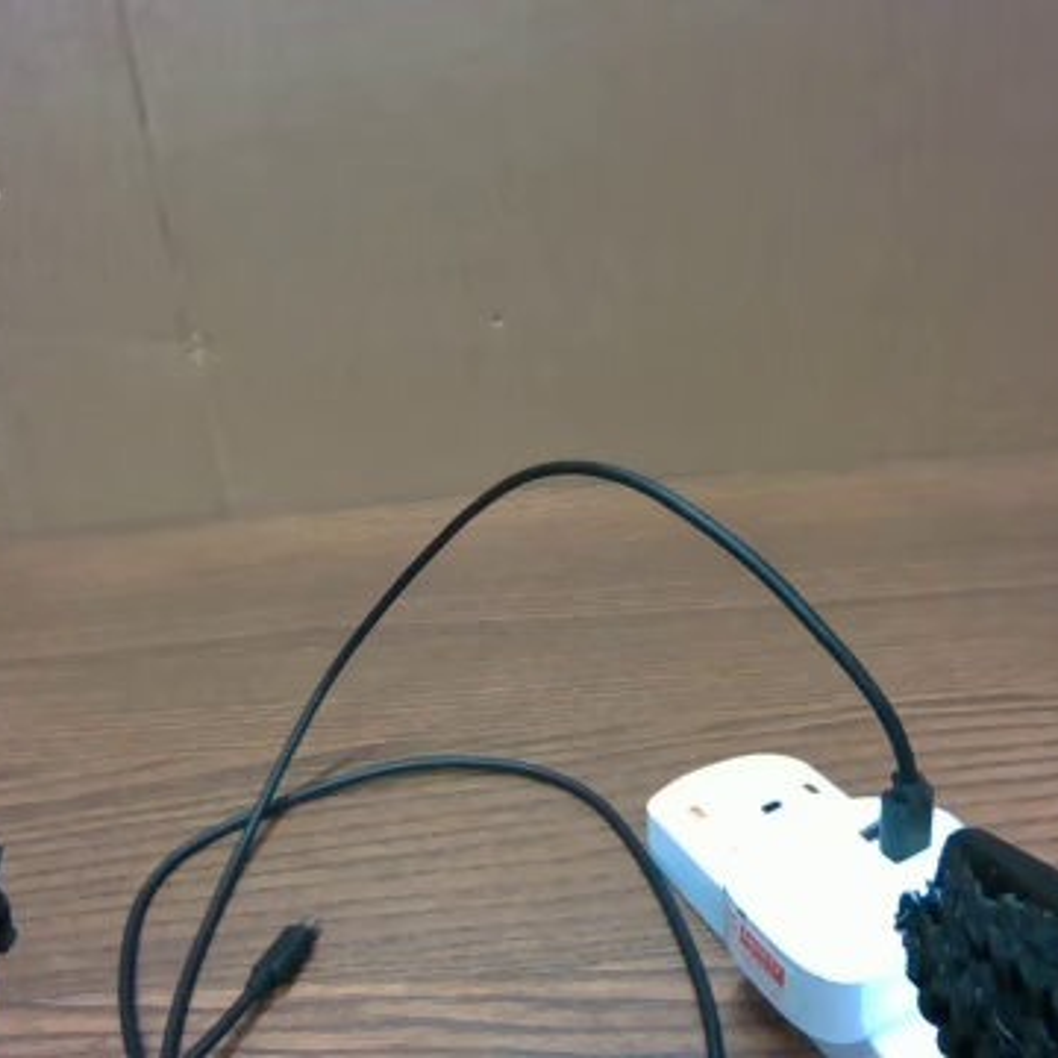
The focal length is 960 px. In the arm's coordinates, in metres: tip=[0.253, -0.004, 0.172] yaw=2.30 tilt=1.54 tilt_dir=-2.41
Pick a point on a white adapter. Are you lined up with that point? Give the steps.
White adapter: at (736, 818)
Going straight down, the gripper lands: below the picture
Offset right in the picture ≈ 0.071 m
Offset up in the picture ≈ 0.167 m
Picture right, in the arm's axes = (cos(yaw), sin(yaw)) = (cos(2.30), sin(2.30)) = (-0.666, 0.746)
Picture up, in the arm's axes = (-sin(yaw), cos(yaw)) = (-0.746, -0.666)
Move = offset right × picture right + offset up × picture up = 0.071 × (-0.666, 0.746) + 0.167 × (-0.746, -0.666) = (-0.172, -0.058) m
New position = tip + move = (0.253, -0.004) + (-0.172, -0.058) = (0.081, -0.062) m
Length of the move = √((-0.172)² + (-0.058)²) = 0.182 m
Lined up (within 0.02 m)? 0.182 ≥ 0.02, so no
